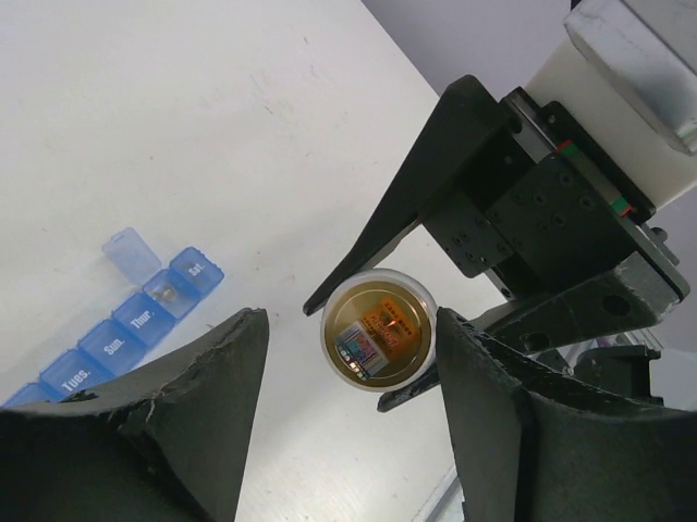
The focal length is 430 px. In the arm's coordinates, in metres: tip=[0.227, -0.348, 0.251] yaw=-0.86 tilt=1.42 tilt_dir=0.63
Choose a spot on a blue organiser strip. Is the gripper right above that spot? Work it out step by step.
Blue organiser strip: at (117, 343)
Spot straight below the gripper: (349, 316)
Offset right in the picture ≈ -0.079 m
Offset up in the picture ≈ 0.042 m (measured in the arm's xy plane; from this camera angle, the point appears below the landing spot)
Picture right, in the arm's axes = (cos(yaw), sin(yaw)) = (cos(-0.86), sin(-0.86)) = (0.652, -0.758)
Picture up, in the arm's axes = (-sin(yaw), cos(yaw)) = (0.758, 0.652)
Move = offset right * picture right + offset up * picture up = -0.079 * (0.652, -0.758) + 0.042 * (0.758, 0.652) = (-0.020, 0.087) m
Goal = tip + move = (0.227, -0.348) + (-0.020, 0.087) = (0.207, -0.261) m
Distance to move = sqrt((-0.020)^2 + 0.087^2) = 0.089 m
Lined up (within 0.02 m)? 0.089 >= 0.02, so no
